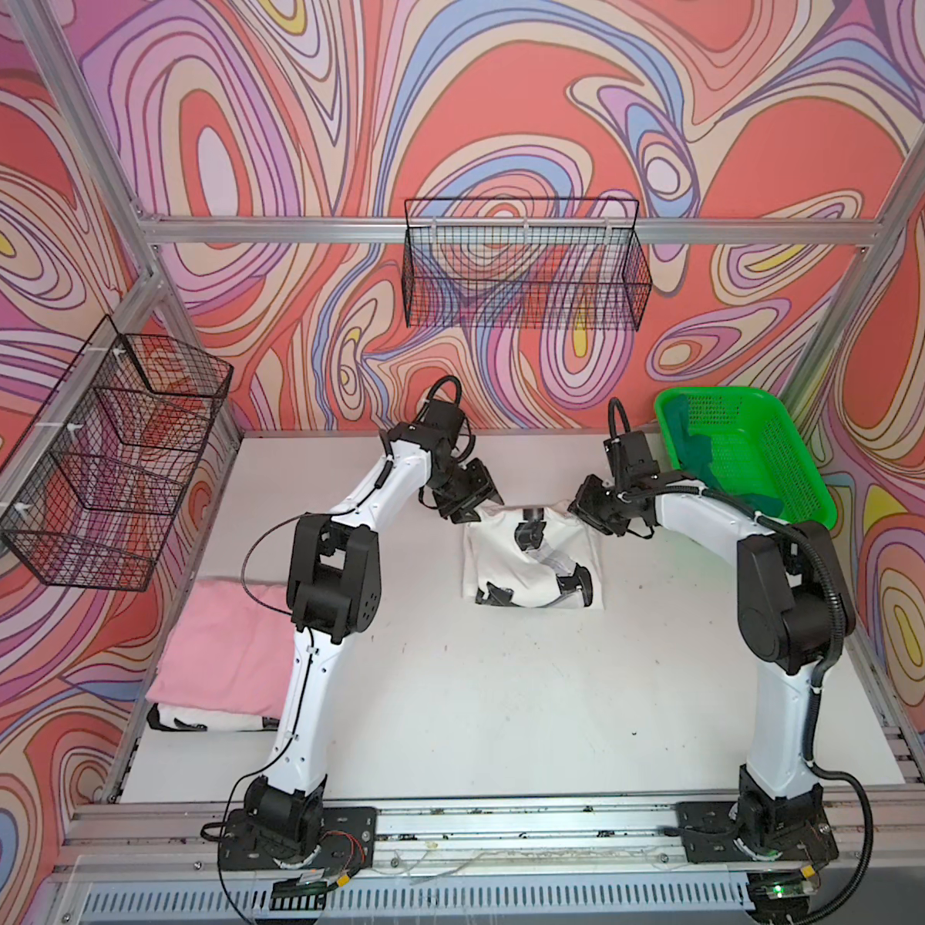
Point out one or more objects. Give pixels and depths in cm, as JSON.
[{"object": "white vented cable duct", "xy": [699, 897], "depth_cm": 70.8}, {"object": "aluminium base rail", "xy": [563, 843], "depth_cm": 74.3}]
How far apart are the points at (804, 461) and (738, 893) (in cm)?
73.5
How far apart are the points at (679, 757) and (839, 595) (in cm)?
39.6
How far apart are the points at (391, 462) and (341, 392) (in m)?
0.537
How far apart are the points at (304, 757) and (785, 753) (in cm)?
53.2
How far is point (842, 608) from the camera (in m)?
0.558
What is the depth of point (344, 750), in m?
0.889
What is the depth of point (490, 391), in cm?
121.6
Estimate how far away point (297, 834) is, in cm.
64.3
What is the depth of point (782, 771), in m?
0.626
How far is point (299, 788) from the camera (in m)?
0.642
